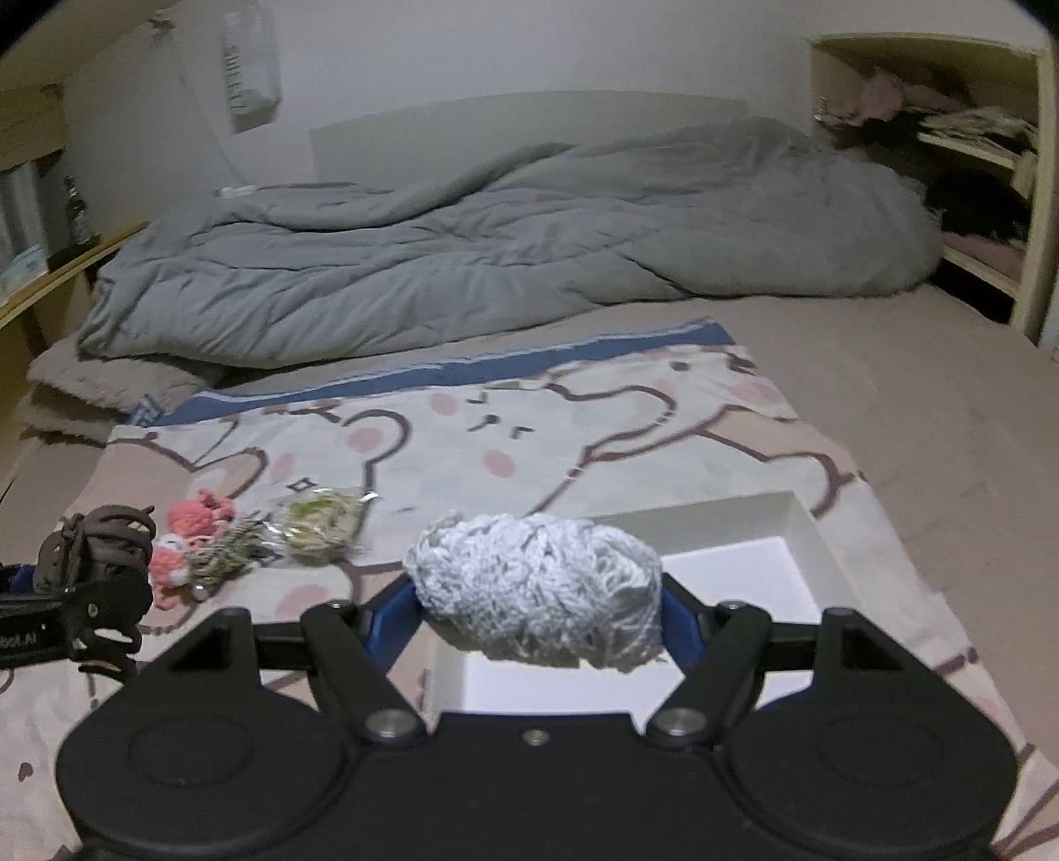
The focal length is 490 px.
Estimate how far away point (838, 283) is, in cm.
75.9
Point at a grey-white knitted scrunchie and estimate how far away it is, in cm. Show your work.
Position in the image: (546, 590)
Endpoints: (412, 580), (660, 598)
Size in pixels = √((660 − 412)² + (598 − 580)²) = 249 px
True size ≈ 6.2 cm
Distance = focal length × true size / size in pixels = 490 × 6.2 / 249 = 12.2 cm
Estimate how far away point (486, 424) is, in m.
0.547
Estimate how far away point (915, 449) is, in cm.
45.2
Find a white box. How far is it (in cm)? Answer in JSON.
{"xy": [762, 551], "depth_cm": 36.2}
